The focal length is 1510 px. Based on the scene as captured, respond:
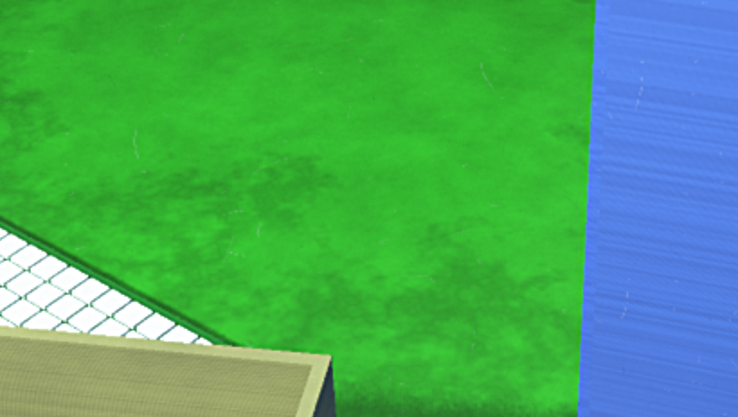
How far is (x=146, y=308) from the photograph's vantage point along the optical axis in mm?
935

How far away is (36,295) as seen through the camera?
94.6cm

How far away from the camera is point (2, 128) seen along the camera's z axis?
3.703ft

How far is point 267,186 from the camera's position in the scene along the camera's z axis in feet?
3.463

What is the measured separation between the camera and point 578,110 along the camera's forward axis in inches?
43.87

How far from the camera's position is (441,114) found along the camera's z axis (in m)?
1.118

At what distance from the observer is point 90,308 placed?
0.933 meters
